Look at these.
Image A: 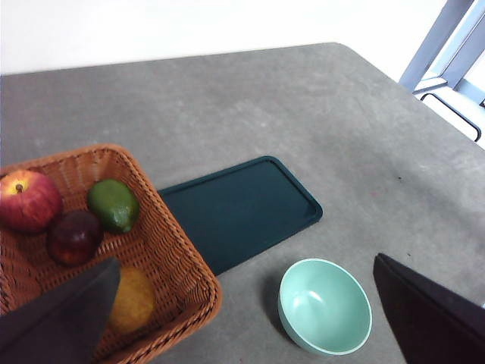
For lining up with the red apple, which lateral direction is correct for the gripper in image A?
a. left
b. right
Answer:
a
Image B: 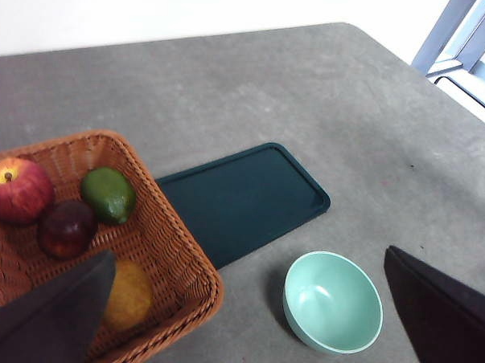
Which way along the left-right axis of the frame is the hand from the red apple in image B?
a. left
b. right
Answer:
b
